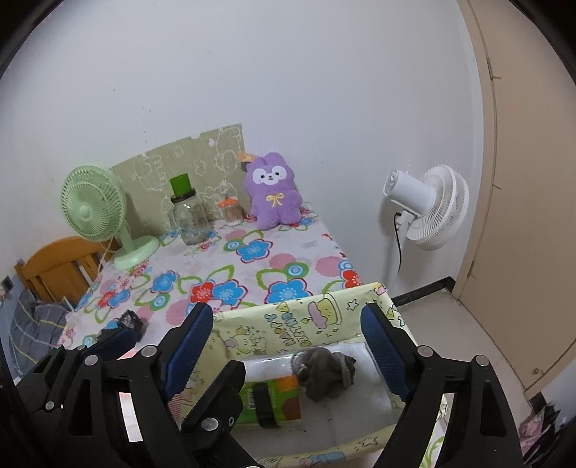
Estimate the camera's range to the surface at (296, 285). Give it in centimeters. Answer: about 37.7 cm
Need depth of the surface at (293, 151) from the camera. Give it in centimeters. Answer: about 62.4 cm
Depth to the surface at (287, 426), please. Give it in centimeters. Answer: about 17.3 cm
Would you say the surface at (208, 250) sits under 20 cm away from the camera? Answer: nope
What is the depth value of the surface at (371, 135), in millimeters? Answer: about 625 mm
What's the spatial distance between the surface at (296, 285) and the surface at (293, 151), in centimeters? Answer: about 43.1 cm
